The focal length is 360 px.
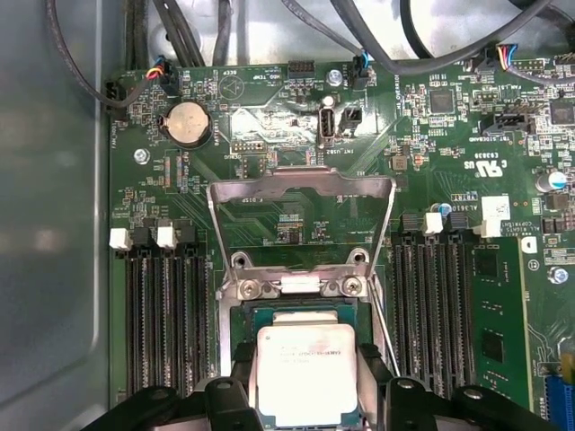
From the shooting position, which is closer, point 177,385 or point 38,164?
point 38,164

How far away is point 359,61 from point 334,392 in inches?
5.68

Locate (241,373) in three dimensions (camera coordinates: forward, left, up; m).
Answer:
(0.125, 0.016, -0.054)

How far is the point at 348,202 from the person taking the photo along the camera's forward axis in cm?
16.9

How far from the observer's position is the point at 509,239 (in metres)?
0.14

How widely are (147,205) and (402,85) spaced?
13.6cm

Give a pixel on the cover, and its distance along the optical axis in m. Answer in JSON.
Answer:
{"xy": [301, 184], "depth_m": 0.114}

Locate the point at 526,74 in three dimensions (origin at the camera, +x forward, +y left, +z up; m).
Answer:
(0.157, -0.108, 0.065)

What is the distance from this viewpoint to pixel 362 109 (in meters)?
0.17

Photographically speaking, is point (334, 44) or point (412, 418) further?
point (334, 44)

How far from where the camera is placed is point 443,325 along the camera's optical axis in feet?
0.53

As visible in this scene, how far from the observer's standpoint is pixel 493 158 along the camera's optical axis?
170mm

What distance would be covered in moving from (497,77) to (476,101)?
0.66 inches

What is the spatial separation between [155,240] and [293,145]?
0.08 meters

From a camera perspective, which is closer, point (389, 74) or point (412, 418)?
point (412, 418)

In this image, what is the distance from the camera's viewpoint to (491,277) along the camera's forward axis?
14.7cm

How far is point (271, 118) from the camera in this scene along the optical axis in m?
0.17

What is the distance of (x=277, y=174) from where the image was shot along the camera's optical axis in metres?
0.11
